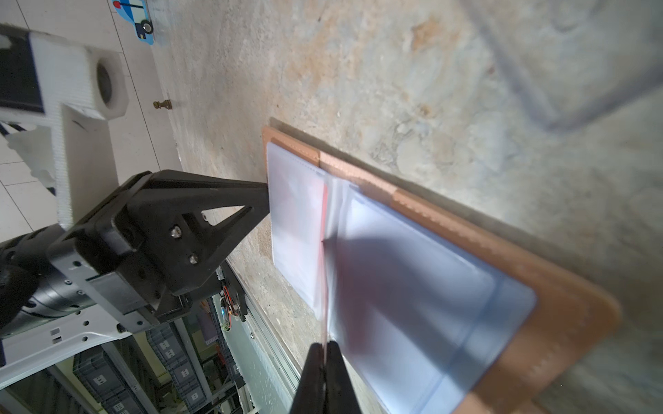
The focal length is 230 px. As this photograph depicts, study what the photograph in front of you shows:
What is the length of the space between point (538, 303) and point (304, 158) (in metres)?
0.107

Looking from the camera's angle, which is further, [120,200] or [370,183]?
[120,200]

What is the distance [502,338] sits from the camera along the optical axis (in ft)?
0.223

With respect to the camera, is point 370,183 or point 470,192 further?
point 370,183

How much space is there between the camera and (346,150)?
103 mm

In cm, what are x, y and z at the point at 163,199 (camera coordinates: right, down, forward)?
(-9.2, -1.3, 13.7)

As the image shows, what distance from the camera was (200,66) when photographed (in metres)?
0.236

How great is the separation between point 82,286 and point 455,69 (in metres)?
0.184

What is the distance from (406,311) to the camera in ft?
0.308

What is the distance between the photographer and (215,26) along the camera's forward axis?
17.8cm

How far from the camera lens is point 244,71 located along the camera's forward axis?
161 mm

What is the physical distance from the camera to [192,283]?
16.0cm

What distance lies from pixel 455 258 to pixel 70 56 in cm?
17.7

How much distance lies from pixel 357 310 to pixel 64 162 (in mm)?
164

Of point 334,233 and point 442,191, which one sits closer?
point 442,191

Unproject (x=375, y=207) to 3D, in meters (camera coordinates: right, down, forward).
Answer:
(0.022, -0.006, 0.094)

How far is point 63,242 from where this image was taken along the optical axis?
113mm

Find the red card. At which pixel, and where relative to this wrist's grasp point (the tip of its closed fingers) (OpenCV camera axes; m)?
[325,286], offset (0.004, -0.015, 0.045)
